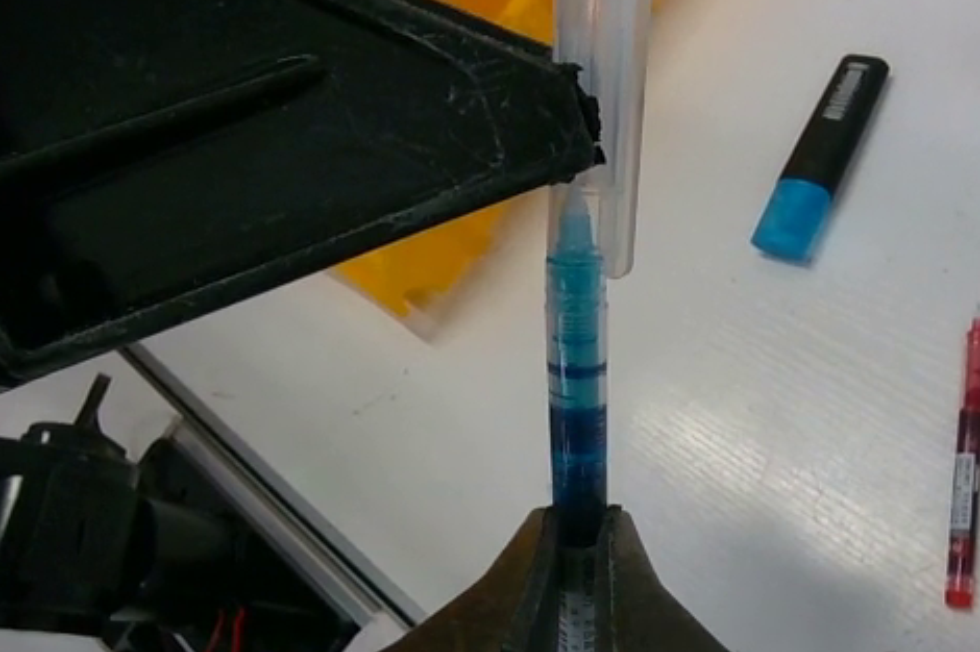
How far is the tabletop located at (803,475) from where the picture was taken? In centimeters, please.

34.2 centimeters

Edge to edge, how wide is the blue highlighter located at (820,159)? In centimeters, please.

2.7 centimeters

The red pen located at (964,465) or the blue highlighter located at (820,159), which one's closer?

the red pen

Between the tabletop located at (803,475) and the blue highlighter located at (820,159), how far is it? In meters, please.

0.145 meters

